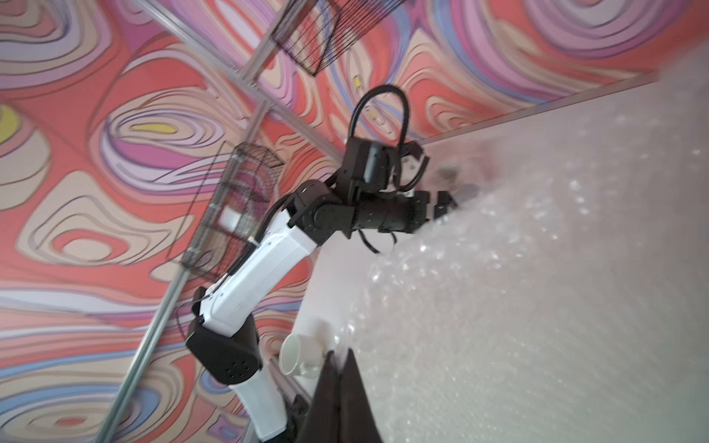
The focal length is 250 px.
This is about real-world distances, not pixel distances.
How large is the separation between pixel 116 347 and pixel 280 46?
785 mm

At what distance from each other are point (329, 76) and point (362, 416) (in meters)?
0.735

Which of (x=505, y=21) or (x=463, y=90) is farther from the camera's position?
(x=463, y=90)

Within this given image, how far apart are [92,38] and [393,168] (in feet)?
2.472

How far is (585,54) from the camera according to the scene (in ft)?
1.353

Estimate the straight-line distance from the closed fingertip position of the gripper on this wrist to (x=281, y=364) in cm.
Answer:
64.6

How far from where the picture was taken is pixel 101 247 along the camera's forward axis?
584 millimetres

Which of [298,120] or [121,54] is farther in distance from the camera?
[298,120]

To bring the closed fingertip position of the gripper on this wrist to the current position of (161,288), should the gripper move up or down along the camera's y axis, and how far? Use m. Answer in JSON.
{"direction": "down", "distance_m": 0.115}

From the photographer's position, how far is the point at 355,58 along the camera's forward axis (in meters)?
0.593

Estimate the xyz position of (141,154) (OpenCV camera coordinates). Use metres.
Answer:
(-0.512, -0.158, 0.625)

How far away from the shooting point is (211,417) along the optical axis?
0.725 meters

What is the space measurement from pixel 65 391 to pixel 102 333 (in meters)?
0.123

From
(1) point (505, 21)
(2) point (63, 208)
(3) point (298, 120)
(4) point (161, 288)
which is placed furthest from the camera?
(3) point (298, 120)

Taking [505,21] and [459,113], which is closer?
[505,21]

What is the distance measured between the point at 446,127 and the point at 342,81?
0.980 ft

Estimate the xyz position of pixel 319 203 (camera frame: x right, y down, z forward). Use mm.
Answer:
(-35, -22, 341)

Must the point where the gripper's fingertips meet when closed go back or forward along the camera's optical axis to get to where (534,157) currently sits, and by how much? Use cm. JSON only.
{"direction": "forward", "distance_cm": 38.4}

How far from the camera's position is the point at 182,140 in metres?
0.677

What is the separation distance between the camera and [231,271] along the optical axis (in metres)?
0.353

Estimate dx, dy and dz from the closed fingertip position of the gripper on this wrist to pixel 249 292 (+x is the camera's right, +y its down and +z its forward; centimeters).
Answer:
(-13.6, 4.3, 25.7)

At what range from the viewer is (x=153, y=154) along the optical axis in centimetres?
63.9

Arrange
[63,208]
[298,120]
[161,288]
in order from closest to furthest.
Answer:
1. [63,208]
2. [161,288]
3. [298,120]

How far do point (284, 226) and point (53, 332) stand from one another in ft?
2.059

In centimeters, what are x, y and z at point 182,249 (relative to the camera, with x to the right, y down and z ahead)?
(-44.0, 7.1, 67.7)

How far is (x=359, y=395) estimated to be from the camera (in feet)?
0.231

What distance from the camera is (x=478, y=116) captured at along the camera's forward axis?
0.587m
